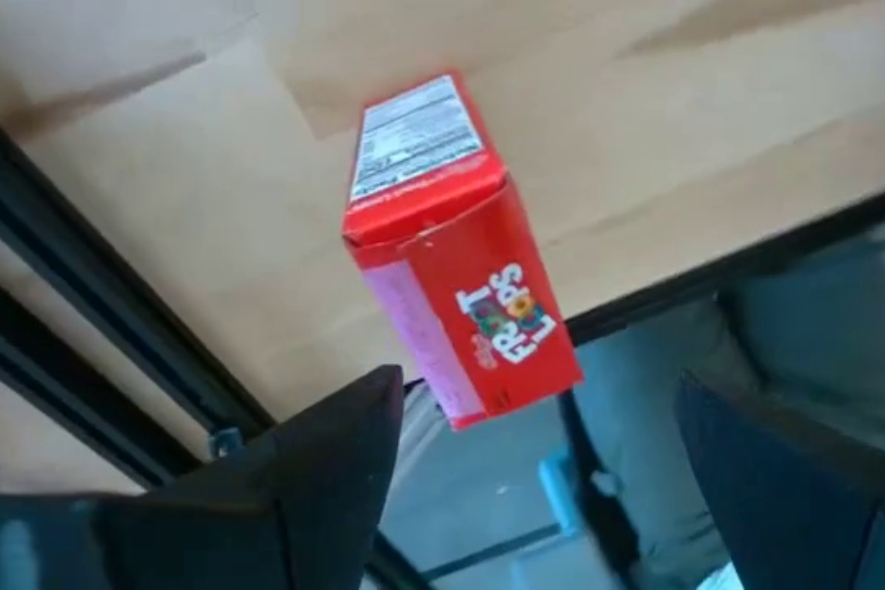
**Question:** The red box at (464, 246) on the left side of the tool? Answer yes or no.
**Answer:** Yes.

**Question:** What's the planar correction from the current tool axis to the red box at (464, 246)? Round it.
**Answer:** 1 in left, 1 in up.

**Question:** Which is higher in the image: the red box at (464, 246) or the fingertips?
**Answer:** The red box at (464, 246).

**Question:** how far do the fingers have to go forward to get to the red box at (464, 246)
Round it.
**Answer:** About 1 in.

